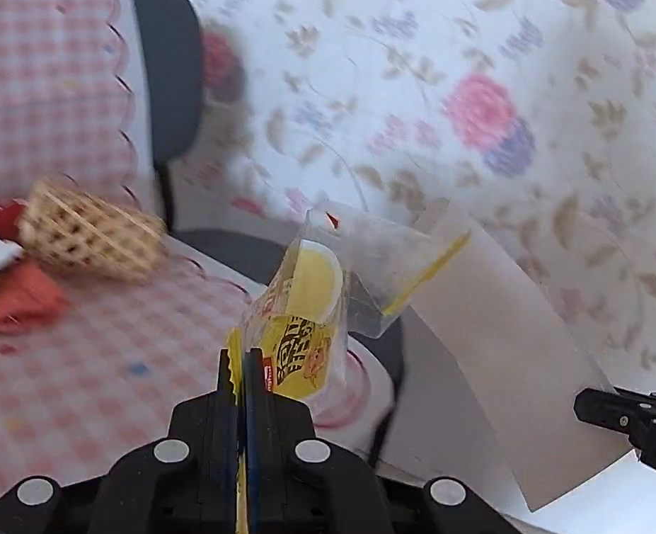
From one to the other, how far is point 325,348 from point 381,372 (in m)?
0.238

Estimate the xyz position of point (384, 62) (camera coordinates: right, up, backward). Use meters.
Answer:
(0.099, 0.313, -0.626)

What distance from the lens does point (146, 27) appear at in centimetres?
46.8

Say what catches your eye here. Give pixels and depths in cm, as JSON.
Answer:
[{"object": "white paper sheet", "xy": [510, 353], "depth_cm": 24.6}, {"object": "snack wrapper", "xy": [301, 332], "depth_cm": 13.5}, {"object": "orange rag", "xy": [22, 300], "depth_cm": 27.9}, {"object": "woven basket", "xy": [93, 236], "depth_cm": 35.7}]

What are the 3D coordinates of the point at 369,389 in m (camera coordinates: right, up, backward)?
(0.036, -0.098, -0.346)

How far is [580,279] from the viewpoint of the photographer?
0.595 m

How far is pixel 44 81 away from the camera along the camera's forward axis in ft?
1.227

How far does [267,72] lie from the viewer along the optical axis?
2.325 ft

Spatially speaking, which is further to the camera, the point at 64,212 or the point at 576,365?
the point at 64,212

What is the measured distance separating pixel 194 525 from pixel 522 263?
0.655 m

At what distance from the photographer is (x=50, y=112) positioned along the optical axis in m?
0.388

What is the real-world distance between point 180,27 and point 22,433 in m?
0.533

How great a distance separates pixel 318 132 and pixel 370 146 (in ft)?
0.306

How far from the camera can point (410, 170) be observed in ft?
2.178

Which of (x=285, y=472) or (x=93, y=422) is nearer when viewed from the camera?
(x=285, y=472)

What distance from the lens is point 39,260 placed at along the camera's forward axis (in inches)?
13.23

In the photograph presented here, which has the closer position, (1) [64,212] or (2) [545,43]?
(1) [64,212]

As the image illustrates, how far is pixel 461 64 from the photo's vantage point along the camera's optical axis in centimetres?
58.0
